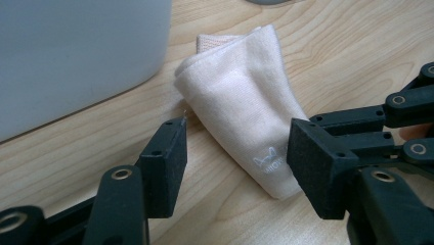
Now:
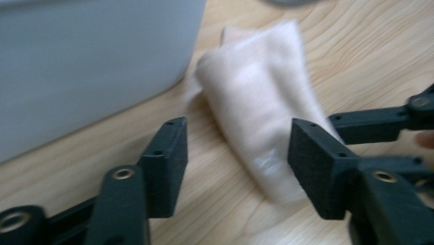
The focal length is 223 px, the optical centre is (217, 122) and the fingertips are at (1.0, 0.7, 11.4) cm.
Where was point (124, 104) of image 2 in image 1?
[98, 98]
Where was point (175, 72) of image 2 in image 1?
[149, 69]
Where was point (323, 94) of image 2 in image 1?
[301, 85]
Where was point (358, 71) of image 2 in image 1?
[336, 64]
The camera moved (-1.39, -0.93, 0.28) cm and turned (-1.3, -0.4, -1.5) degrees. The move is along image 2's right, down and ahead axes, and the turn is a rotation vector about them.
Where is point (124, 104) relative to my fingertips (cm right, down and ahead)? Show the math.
Match in image 1: (98, 98)
Lens distortion: small
With the camera's turn undone = (98, 98) rotated by (1.3, 0.4, 1.5) degrees = (100, 90)
Parallax in x = 100 - 124 = -24 px
Pixels from centre = 100 - 217 = -117 px
Depth = (focal length · move right - pixels from centre · move ahead) / parallax = (223 · (-1.39) - (-117) · 0.28) / (-24) = (-309.97 - (-32.76)) / (-24) = -277.21 / (-24) = 11.6 cm
Right of the camera = (x - centre x) · depth / focal length = (124 - 217) · 11.6 / 223 = -4.8 cm
Down from the camera = (y - centre y) · depth / focal length = (104 - 122) · 11.6 / 223 = -0.9 cm
Offset = (right, down, depth) - fingertips = (-4.8, -0.9, 11.6) - (1.0, 0.7, 11.4) = (-5.8, -1.6, 0.2) cm
Between the fingers? no
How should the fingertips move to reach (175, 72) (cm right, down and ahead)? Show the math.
Match in image 1: (149, 69)
Lens distortion: small
With the camera's turn undone = (149, 69) rotated by (1.3, 0.4, 1.5) degrees = (152, 62)
Parallax in x = 152 - 175 = -23 px
Pixels from centre = 152 - 217 = -65 px
Depth = (focal length · move right - pixels from centre · move ahead) / parallax = (223 · (-1.39) - (-65) · 0.28) / (-23) = (-309.97 - (-18.2)) / (-23) = -291.77 / (-23) = 12.7 cm
Right of the camera = (x - centre x) · depth / focal length = (175 - 217) · 12.7 / 223 = -2.4 cm
Down from the camera = (y - centre y) · depth / focal length = (72 - 122) · 12.7 / 223 = -2.8 cm
Offset = (right, down, depth) - fingertips = (-2.4, -2.8, 12.7) - (1.0, 0.7, 11.4) = (-3.4, -3.5, 1.3) cm
Between the fingers? no
